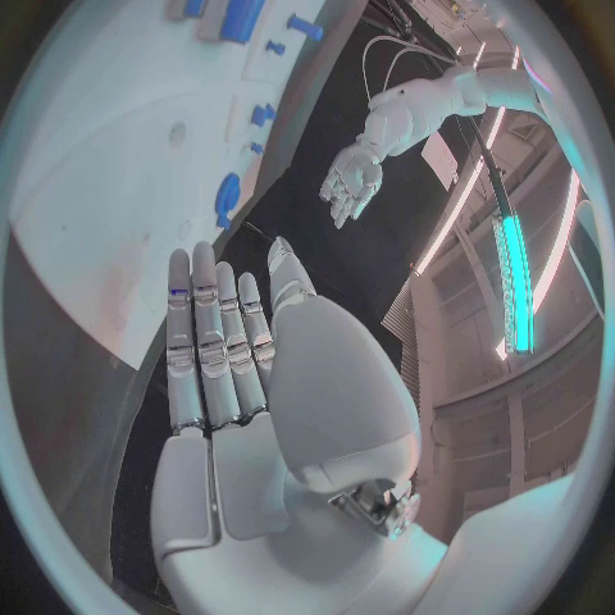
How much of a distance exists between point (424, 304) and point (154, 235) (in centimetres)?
248.1

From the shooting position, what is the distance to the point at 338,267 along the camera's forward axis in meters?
1.052

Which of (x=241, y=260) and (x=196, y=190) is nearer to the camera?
(x=196, y=190)

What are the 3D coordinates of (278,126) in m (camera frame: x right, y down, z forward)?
(-0.057, -0.359, 0.335)

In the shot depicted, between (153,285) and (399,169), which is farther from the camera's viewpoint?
(399,169)

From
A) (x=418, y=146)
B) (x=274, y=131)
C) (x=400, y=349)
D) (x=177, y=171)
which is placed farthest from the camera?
(x=400, y=349)

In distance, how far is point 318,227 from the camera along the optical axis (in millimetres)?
953

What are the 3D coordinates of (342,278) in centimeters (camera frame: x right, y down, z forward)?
(26.5, -14.4, 108.4)

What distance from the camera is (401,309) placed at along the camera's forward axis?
1554mm

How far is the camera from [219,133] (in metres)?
0.156

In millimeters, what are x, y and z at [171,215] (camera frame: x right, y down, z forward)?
(-145, -80, 148)

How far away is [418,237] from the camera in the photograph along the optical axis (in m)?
0.948

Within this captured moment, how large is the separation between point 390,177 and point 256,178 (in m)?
0.823

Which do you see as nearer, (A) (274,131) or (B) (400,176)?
(A) (274,131)

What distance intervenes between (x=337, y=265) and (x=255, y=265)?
498 mm

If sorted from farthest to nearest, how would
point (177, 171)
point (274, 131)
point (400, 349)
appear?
point (400, 349) → point (274, 131) → point (177, 171)

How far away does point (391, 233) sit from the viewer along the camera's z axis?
0.951 metres

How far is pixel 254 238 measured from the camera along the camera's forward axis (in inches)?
36.35

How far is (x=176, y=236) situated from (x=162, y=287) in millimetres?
60

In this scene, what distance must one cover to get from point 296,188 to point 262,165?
0.540m

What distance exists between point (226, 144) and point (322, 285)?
939 millimetres

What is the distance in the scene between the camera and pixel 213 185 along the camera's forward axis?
21.0 cm

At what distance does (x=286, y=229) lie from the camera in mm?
959
